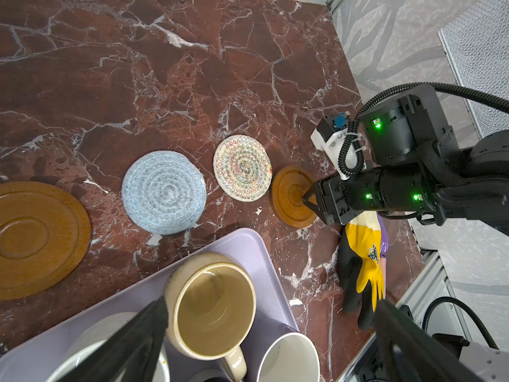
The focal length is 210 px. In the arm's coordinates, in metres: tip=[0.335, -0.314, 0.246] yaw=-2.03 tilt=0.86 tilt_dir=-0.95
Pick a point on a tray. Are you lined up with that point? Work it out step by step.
Tray: pixel (30, 362)
Spot straight below the gripper: (184, 273)
Offset right in the image: about -0.136 m
Offset up in the image: about -0.071 m
Image right, in the arm's axes = (cos(yaw), sin(yaw)) = (cos(-2.03), sin(-2.03)) = (-0.443, -0.896)
Image up, in the arm's axes = (-sin(yaw), cos(yaw)) = (0.896, -0.443)
Move = offset right * image right + offset up * image up = -0.136 * (-0.443, -0.896) + (-0.071) * (0.896, -0.443) = (-0.003, 0.153) m
New position = tip + move = (0.335, -0.314) + (-0.003, 0.153) = (0.332, -0.161) m
Length of the move = sqrt((-0.003)^2 + 0.153^2) = 0.153 m
Lined up (within 0.02 m)? 0.153 >= 0.02, so no
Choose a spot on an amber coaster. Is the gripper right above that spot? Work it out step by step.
Amber coaster: pixel (28, 224)
Spot straight below the gripper: (184, 273)
Offset right in the image: about -0.160 m
Offset up in the image: about 0.053 m
Image right, in the arm's axes = (cos(yaw), sin(yaw)) = (cos(-2.03), sin(-2.03)) = (-0.443, -0.896)
Image up, in the arm's axes = (-sin(yaw), cos(yaw)) = (0.896, -0.443)
Move = offset right * image right + offset up * image up = -0.160 * (-0.443, -0.896) + 0.053 * (0.896, -0.443) = (0.118, 0.120) m
New position = tip + move = (0.335, -0.314) + (0.118, 0.120) = (0.453, -0.194) m
Length of the move = sqrt(0.118^2 + 0.120^2) = 0.168 m
Lined up (within 0.02 m)? 0.168 >= 0.02, so no
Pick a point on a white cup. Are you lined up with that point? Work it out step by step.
White cup: pixel (280, 353)
Spot straight below the gripper: (184, 273)
Offset right in the image: about 0.146 m
Offset up in the image: about -0.112 m
Image right, in the arm's axes = (cos(yaw), sin(yaw)) = (cos(-2.03), sin(-2.03)) = (-0.443, -0.896)
Image up, in the arm's axes = (-sin(yaw), cos(yaw)) = (0.896, -0.443)
Move = offset right * image right + offset up * image up = 0.146 * (-0.443, -0.896) + (-0.112) * (0.896, -0.443) = (-0.165, -0.081) m
New position = tip + move = (0.335, -0.314) + (-0.165, -0.081) = (0.170, -0.395) m
Length of the move = sqrt((-0.165)^2 + (-0.081)^2) = 0.184 m
Lined up (within 0.02 m)? 0.184 >= 0.02, so no
